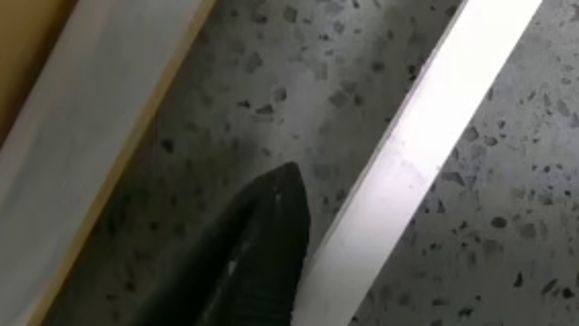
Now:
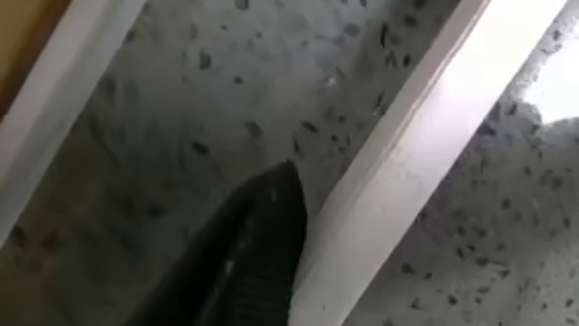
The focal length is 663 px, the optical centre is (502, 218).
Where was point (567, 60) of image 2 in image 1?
out of view
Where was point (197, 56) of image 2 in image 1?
out of view
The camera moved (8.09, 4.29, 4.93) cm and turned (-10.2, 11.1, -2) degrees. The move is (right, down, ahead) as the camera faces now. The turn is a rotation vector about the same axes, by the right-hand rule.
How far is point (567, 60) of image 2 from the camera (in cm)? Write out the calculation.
Same point in image 1: out of view, so can't triangulate
Depth by eye ≈ 14.1 cm
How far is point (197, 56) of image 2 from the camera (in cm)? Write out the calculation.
Same point in image 1: out of view, so can't triangulate
Depth by eye ≈ 12.4 cm
